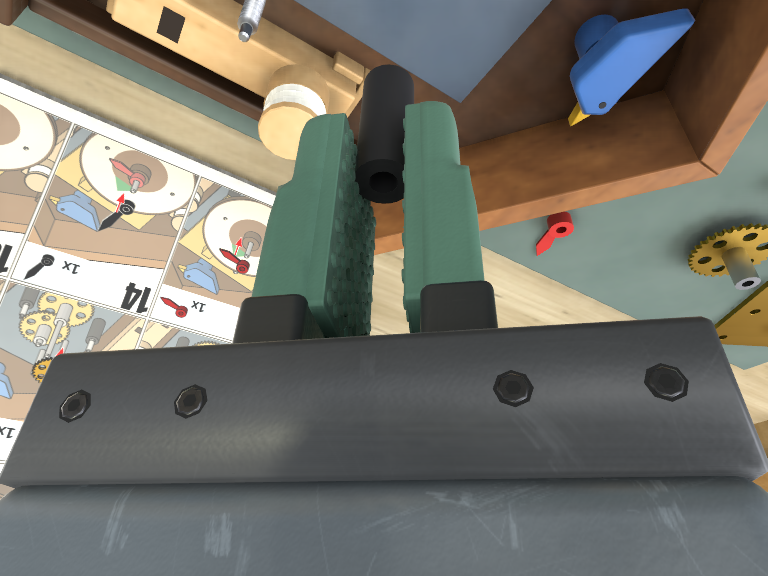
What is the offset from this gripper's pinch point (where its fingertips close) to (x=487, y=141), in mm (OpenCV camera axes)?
(52, -45, 130)

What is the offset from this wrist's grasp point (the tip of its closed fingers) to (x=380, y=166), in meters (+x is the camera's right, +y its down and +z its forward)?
(-0.002, 0.002, -0.014)

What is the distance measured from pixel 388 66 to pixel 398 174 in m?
0.037

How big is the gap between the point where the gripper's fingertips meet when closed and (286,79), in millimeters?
96

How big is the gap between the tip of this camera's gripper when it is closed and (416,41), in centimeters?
11.5

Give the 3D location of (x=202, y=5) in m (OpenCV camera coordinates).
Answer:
(-0.068, -0.106, 0.190)

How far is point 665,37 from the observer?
0.184m

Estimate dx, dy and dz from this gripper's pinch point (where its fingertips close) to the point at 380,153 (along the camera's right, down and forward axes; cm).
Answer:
(-0.2, 0.0, -1.5)

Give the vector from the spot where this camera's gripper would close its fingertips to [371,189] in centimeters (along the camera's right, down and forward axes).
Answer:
(-0.4, 0.6, -0.8)

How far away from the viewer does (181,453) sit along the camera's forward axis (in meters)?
0.065

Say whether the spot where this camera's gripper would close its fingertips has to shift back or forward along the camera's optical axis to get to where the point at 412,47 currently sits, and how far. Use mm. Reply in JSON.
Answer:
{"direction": "forward", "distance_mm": 88}

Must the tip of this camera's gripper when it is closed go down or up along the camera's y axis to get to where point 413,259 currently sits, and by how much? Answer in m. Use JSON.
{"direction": "down", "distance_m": 0.025}

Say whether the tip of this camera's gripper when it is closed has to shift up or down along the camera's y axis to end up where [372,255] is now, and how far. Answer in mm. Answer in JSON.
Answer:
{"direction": "down", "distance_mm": 21}

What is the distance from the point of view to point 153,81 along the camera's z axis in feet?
0.811

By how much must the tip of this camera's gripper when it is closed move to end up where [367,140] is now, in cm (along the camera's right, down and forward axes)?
(-0.5, -0.5, -1.1)

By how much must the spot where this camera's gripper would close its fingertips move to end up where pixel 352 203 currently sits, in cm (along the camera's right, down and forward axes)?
(-0.8, 1.1, -1.8)

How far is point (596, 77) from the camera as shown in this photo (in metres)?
0.198

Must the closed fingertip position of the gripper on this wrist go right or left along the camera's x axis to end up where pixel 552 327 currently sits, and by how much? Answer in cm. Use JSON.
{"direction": "right", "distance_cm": 2.1}
